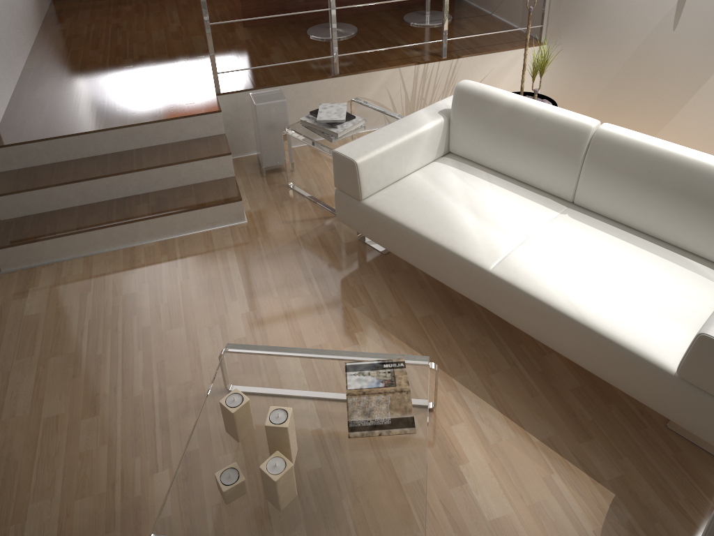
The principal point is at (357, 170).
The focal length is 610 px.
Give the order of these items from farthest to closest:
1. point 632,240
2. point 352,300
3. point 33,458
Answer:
1. point 352,300
2. point 632,240
3. point 33,458

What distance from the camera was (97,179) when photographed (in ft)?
10.5

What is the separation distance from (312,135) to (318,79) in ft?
2.27

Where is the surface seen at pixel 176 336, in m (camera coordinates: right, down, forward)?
(-0.76, 0.71, 2.59)

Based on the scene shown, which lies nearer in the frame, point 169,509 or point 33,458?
point 169,509

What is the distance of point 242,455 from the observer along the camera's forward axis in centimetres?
182

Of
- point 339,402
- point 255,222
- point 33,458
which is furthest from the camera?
point 255,222

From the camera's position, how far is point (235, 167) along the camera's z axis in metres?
3.82

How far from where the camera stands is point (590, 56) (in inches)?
152

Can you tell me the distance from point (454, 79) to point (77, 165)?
2.43 meters

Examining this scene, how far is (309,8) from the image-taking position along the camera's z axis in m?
4.94

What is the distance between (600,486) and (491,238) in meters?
0.92

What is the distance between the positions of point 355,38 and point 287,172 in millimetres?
1425

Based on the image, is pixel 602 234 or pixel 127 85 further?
pixel 127 85

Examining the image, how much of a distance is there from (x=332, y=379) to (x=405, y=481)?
43 cm

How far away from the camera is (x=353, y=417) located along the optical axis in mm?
1870

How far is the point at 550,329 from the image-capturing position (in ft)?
7.10

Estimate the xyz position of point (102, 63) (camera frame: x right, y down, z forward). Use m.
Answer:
(-1.77, -0.74, 4.25)

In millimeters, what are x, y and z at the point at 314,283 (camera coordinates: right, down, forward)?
(-197, 529, 2851)

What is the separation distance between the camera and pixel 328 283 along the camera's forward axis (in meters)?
2.85

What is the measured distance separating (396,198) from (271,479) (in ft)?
4.53

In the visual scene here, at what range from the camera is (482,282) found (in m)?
2.34

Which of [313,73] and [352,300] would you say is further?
[313,73]
